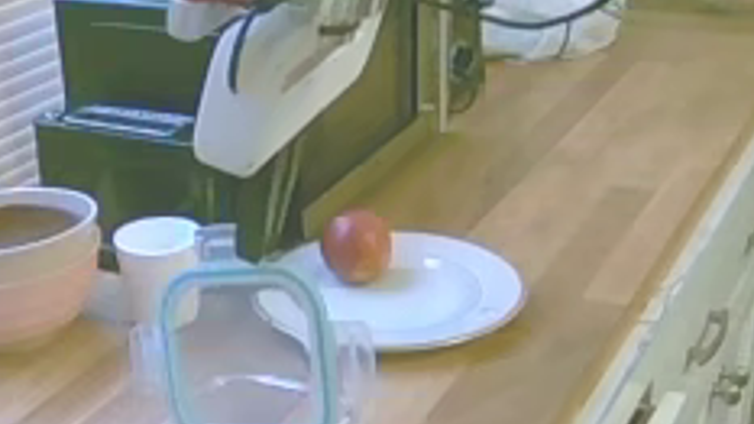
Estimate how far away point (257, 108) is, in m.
0.668
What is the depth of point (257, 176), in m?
0.780
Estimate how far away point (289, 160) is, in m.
0.779
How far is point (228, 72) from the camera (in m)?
0.660
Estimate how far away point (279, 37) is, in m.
0.672
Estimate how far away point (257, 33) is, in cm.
66.4
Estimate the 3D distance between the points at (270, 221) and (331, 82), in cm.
9.3
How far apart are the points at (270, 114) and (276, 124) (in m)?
0.017
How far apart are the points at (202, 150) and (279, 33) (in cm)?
7.4
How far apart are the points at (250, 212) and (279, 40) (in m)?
0.153
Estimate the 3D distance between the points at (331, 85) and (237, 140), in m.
0.123
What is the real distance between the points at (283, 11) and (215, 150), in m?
0.084
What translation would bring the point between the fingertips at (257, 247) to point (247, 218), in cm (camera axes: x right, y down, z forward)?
-0.7, -1.7, -2.1
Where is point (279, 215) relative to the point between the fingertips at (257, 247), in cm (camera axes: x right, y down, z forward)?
1.4, -1.9, -1.9
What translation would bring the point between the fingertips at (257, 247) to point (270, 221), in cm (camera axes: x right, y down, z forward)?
0.7, -1.5, -2.8
